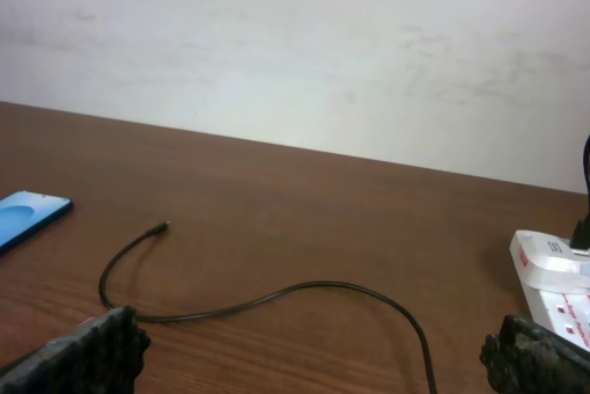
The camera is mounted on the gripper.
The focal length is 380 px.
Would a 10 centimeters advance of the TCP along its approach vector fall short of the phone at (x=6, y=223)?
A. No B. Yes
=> B.
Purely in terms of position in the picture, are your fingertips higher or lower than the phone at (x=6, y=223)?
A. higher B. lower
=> B.
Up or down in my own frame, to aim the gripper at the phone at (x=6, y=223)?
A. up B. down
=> B.
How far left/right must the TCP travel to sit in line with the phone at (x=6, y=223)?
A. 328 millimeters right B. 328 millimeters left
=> B.
